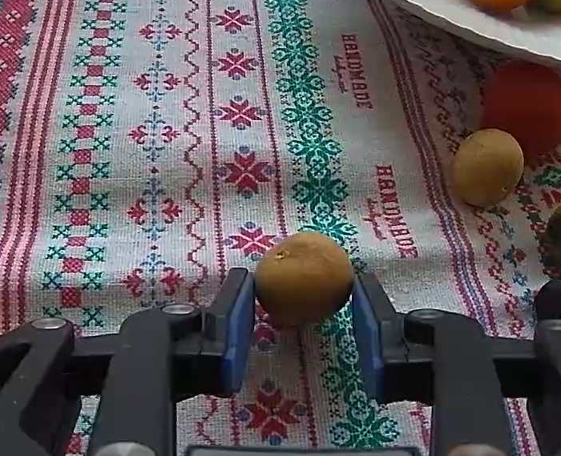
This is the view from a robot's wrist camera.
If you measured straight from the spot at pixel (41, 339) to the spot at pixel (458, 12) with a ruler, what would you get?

22.4 centimetres

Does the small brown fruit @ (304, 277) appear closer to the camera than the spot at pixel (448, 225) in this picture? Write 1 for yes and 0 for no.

1

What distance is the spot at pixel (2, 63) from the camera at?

21.9 centimetres

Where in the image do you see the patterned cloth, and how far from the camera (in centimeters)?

(159, 97), 22.1 centimetres

